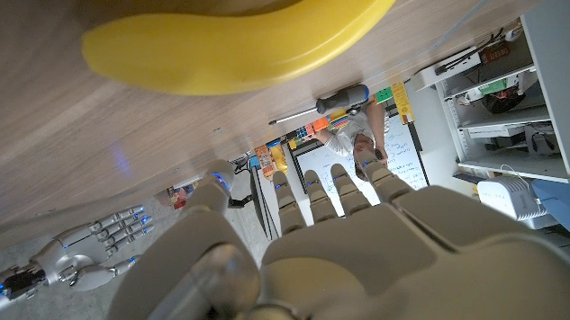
Please verify whether the lens is less than 300 centimeters from pixel [499, 137].
yep
Please verify whether the lens is less than 5 centimeters from pixel [319, 14].
nope
Please verify whether the lens is less than 58 centimeters from pixel [454, 25].
yep
Please verify whether the lens is less than 10 centimeters from pixel [264, 117].
nope
Please verify whether the lens is less than 5 centimeters from pixel [137, 11].
nope
